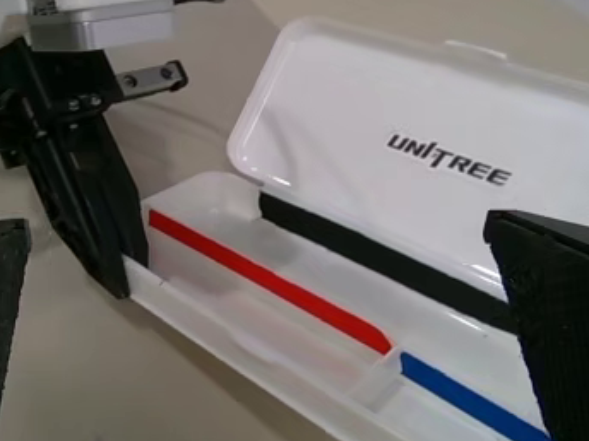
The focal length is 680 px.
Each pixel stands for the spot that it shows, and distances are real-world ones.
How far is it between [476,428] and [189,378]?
103 millimetres

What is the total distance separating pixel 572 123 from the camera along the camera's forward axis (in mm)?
277

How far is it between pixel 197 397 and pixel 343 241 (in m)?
0.100

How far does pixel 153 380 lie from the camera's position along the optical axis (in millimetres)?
247

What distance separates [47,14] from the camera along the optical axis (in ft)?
0.681

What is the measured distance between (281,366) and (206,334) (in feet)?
0.106

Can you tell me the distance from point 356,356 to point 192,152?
0.149 metres

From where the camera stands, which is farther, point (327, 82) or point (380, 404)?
point (327, 82)

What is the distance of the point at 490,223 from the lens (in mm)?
109

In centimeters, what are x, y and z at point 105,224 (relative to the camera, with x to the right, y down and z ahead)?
(-7.3, 0.2, 25.6)

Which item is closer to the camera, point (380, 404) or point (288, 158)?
point (380, 404)

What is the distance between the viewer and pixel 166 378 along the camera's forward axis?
25.0cm

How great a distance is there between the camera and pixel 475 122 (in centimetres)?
29.3

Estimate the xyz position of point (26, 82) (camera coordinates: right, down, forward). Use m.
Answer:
(-0.100, -0.051, 0.240)

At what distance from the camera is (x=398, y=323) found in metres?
0.285

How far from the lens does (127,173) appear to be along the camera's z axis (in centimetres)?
27.2

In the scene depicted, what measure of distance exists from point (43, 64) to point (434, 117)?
0.541ft

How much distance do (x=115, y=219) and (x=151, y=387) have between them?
0.066 metres

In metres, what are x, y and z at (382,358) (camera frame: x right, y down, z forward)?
(0.033, 0.053, 0.271)

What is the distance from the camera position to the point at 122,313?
26.7 cm
